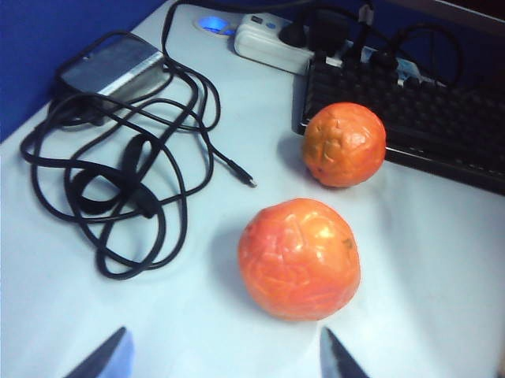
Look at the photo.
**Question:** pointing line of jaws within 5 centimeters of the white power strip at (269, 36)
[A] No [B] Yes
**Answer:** B

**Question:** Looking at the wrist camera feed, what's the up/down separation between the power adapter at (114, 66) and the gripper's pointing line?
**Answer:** Up: 1.8 centimeters.

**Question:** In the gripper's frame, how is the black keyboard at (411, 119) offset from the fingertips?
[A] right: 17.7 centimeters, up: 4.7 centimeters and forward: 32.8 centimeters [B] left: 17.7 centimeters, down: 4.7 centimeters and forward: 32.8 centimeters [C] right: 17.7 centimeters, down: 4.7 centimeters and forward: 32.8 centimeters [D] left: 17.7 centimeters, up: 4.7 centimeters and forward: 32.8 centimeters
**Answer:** C

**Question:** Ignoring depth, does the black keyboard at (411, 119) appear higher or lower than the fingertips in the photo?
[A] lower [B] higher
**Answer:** B

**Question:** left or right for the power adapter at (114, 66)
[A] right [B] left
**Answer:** B

